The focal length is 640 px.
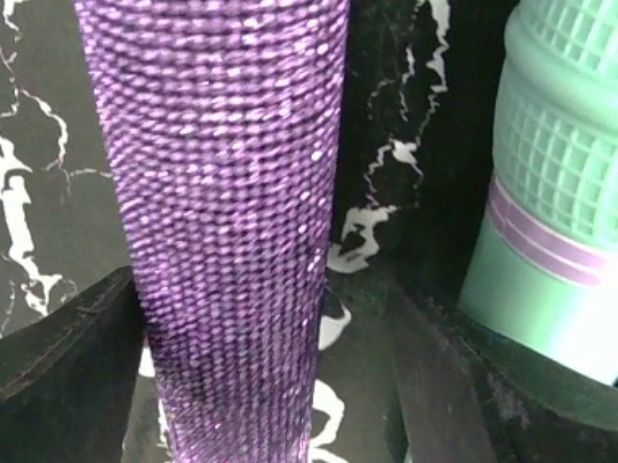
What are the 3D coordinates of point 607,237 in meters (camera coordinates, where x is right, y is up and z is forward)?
(0.045, -0.001, 0.098)

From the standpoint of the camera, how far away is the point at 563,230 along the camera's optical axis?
101 millimetres

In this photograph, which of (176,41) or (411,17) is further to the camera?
(411,17)

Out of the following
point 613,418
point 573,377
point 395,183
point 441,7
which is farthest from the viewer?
point 395,183

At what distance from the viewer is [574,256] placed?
10.3 centimetres

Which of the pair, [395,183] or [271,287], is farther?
[395,183]

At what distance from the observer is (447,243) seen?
150 mm

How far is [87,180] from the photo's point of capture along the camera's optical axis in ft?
0.485

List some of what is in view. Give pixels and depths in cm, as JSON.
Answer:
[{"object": "purple glitter microphone", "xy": [220, 137], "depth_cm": 9.4}]

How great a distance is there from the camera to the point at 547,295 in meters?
0.111

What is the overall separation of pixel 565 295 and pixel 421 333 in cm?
2.6

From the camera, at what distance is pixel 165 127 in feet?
0.306

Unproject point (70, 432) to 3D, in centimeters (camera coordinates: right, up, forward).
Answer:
(-3.6, -3.0, 9.6)

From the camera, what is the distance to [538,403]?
7.5 centimetres

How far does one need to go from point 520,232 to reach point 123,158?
0.067 m

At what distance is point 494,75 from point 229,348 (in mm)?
73

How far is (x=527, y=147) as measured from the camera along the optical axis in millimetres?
99

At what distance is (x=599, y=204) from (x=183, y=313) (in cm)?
7.4
